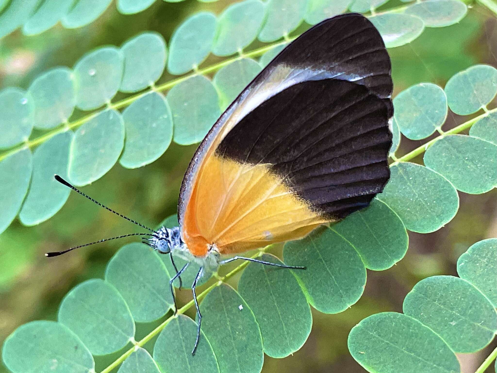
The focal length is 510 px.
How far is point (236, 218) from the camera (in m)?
0.056
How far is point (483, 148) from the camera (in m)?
0.055
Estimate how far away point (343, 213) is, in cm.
5.5
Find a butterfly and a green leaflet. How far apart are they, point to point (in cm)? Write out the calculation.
Butterfly: pixel (286, 152), depth: about 5.5 cm
Green leaflet: pixel (277, 306), depth: about 5.3 cm
Gap across the image: about 1.6 cm
Depth gap = 5.5 - 5.3 = 0.2 cm
Distance = sqrt(gap across the image^2 + depth gap^2) = sqrt(1.6^2 + 0.2^2) = 1.6 cm
